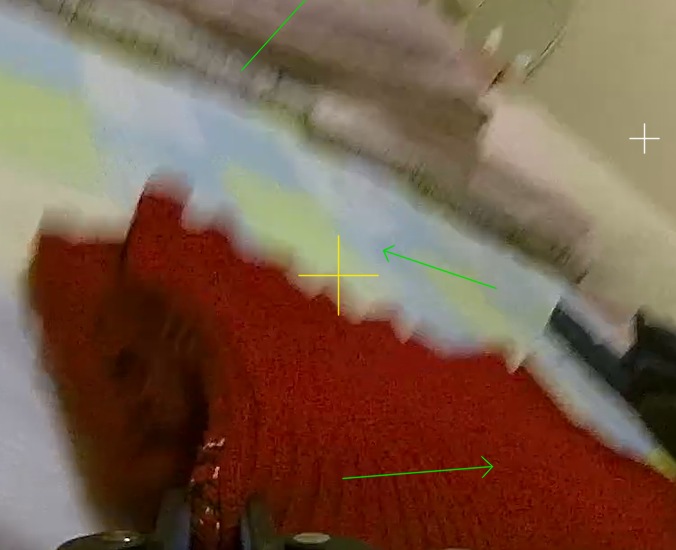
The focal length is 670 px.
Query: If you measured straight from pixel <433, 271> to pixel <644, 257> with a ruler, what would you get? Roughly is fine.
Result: Estimated: 80 cm.
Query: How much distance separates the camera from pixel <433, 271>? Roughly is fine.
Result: Looks like 81 cm.
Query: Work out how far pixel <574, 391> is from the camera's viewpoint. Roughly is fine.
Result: Estimated at 78 cm.
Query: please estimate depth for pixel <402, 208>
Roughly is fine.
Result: Around 99 cm.
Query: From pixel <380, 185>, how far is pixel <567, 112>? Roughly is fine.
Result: The distance is about 111 cm.
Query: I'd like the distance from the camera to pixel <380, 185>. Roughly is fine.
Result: 102 cm, roughly.
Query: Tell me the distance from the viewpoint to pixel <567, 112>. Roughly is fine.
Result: Estimated at 188 cm.
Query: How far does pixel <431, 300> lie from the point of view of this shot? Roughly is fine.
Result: It's 71 cm away.
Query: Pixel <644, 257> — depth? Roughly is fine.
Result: The depth is 139 cm.
